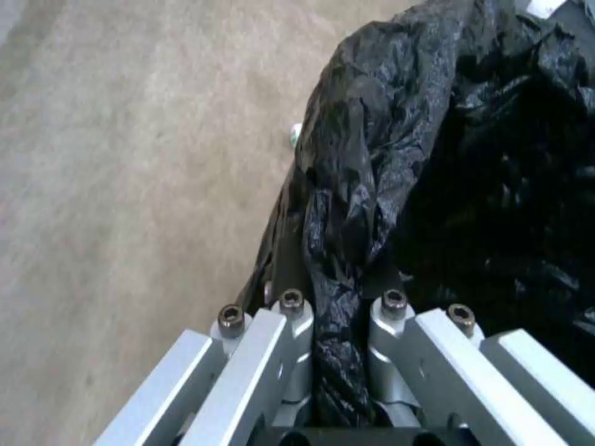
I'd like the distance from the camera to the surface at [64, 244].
about 389 mm
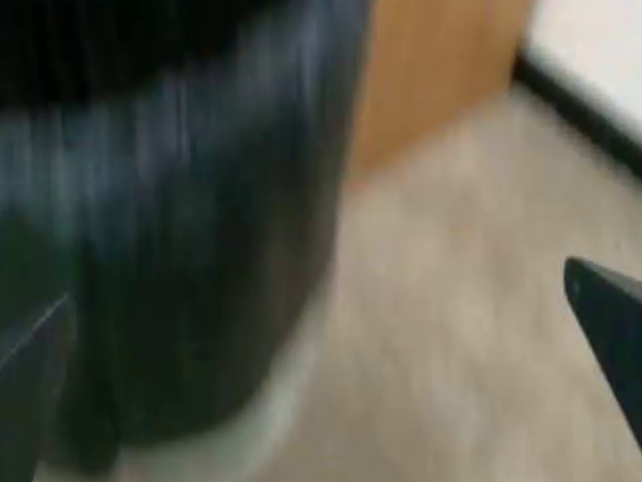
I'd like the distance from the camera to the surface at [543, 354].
about 648 mm
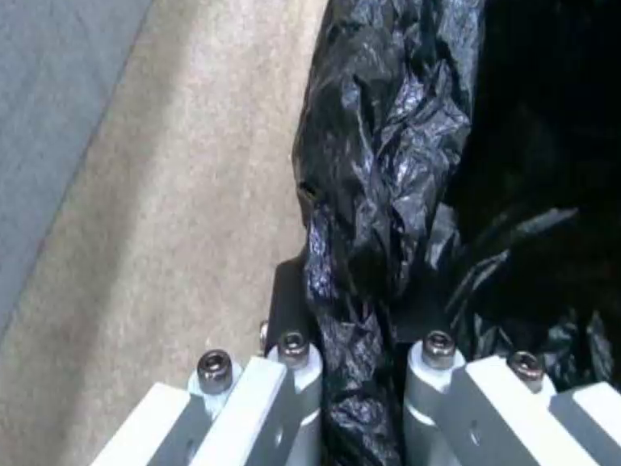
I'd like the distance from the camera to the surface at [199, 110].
about 413 mm
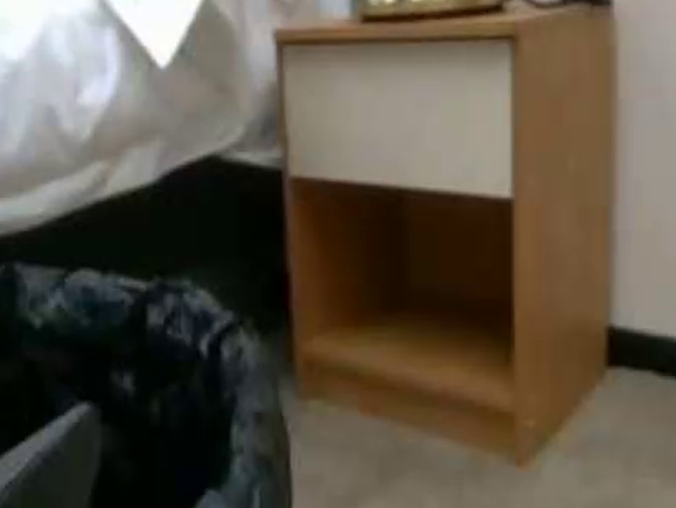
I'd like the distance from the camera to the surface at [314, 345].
about 1280 mm
